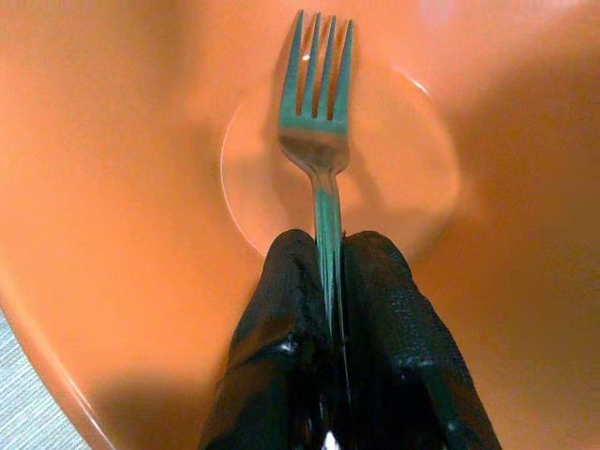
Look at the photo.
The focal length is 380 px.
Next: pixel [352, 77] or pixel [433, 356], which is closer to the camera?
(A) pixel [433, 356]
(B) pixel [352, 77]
(A) pixel [433, 356]
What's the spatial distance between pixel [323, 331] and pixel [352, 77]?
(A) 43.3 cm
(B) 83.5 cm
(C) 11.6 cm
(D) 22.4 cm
(C) 11.6 cm
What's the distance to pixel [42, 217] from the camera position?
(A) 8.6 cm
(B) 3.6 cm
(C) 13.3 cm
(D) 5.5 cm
(A) 8.6 cm
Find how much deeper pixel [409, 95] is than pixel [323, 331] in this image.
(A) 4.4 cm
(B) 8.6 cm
(B) 8.6 cm
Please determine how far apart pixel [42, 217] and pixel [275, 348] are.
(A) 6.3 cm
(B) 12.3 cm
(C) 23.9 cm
(A) 6.3 cm
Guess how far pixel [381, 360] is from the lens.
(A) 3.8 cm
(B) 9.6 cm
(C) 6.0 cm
(C) 6.0 cm
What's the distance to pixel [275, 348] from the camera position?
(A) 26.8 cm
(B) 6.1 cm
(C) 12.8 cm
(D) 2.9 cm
(B) 6.1 cm
